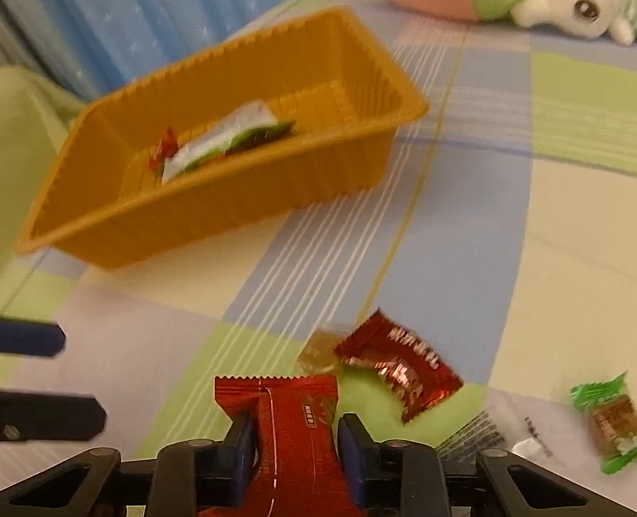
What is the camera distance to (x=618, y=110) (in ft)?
0.956

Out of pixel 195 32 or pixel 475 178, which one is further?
pixel 195 32

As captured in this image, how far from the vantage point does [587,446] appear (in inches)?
5.99

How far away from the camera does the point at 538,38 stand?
1.299ft

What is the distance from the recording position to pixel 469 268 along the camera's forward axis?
0.755 ft

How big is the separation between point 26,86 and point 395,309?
1.277 meters

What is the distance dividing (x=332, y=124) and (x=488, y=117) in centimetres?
12.3

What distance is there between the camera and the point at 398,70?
26.0 cm

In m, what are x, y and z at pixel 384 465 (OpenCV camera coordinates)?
(0.015, 0.046, 0.092)

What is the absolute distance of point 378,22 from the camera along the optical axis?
504 millimetres

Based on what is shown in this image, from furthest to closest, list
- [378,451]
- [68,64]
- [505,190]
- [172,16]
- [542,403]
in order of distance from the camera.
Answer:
[68,64], [172,16], [505,190], [542,403], [378,451]

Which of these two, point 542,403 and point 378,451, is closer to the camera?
point 378,451

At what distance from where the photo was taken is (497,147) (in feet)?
0.951

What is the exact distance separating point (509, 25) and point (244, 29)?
38.6 centimetres

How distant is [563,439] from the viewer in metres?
0.158

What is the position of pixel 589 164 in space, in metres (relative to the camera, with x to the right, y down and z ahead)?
(0.183, -0.069, 0.259)

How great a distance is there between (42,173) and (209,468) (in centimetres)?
130.7

